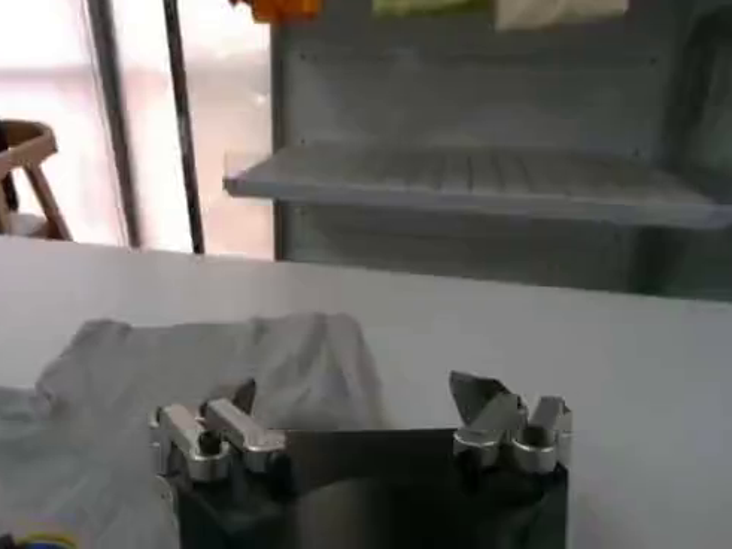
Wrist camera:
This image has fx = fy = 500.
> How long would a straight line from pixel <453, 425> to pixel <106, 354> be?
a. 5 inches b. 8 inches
b.
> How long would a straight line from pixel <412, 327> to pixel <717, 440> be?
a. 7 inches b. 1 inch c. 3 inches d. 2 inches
a.
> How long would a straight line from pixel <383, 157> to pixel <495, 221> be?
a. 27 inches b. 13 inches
b.
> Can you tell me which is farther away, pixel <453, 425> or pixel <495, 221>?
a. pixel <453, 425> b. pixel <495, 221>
b.
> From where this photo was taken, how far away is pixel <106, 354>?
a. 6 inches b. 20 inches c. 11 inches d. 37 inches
c.
